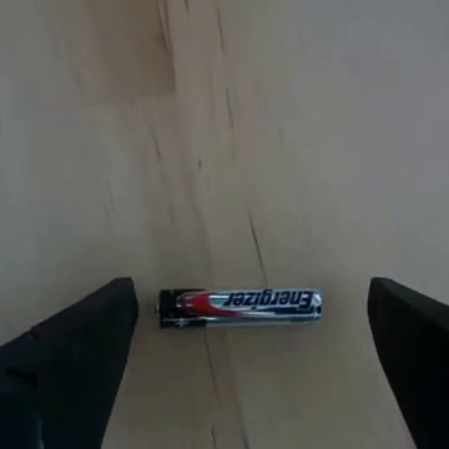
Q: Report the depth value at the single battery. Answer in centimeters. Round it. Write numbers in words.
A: eleven centimetres
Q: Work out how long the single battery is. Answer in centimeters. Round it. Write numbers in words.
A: four centimetres
